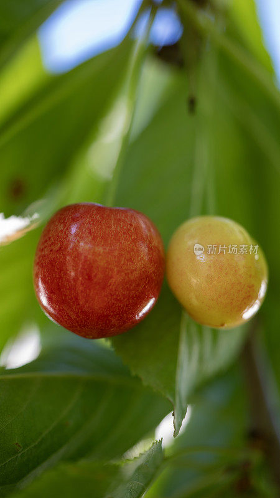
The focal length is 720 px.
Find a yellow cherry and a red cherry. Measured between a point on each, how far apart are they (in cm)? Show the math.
Yellow cherry: at (216, 271), depth ≈ 11.6 cm
Red cherry: at (98, 268), depth ≈ 11.3 cm
Difference across the image ≈ 1.9 cm
Depth difference = 11.6 - 11.3 = 0.3 cm
Straight-line distance = √(difference across the image² + depth difference²) = √(1.9² + 0.3²) = 1.9 cm
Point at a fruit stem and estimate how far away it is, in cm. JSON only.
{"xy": [129, 102], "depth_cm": 13.2}
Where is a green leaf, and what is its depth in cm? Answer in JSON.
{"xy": [170, 207], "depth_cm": 14.7}
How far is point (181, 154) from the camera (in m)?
0.162
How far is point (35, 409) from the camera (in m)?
0.125
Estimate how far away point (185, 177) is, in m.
0.155
